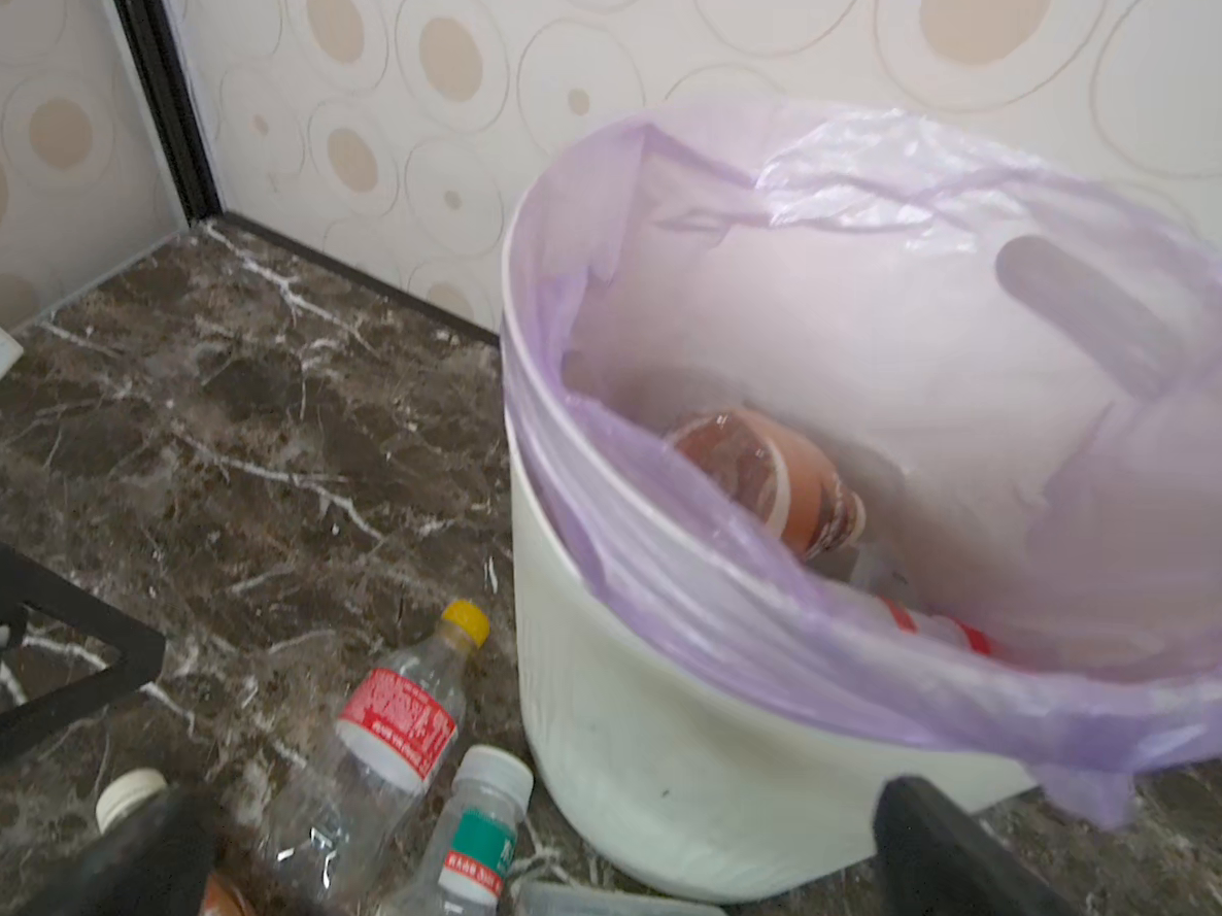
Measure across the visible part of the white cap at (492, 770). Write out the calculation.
Real size ≈ 3.9 cm
Edges: (463, 757), (532, 788)
Apparent size = √((532 - 463)² + (788 - 757)²) = 76 px
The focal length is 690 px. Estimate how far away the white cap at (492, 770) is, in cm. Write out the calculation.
Distance from the camera = focal length · real size / apparent size = 690 · 3.9 / 76 = 35.4 cm
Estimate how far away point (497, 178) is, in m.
0.581
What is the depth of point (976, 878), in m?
0.074
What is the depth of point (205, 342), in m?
0.614
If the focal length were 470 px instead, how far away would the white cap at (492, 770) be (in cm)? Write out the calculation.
Distance from the camera = focal length · real size / apparent size = 470 · 3.9 / 76 = 24.1 cm
